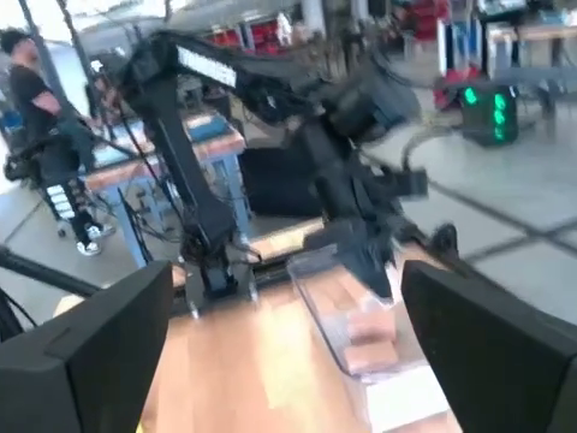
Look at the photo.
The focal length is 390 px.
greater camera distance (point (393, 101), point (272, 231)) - Point (272, 231).
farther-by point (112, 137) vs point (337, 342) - 142.1 centimetres.
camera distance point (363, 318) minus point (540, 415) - 47.9 centimetres.
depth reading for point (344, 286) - 63.4 centimetres.
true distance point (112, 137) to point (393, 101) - 190.6 centimetres.
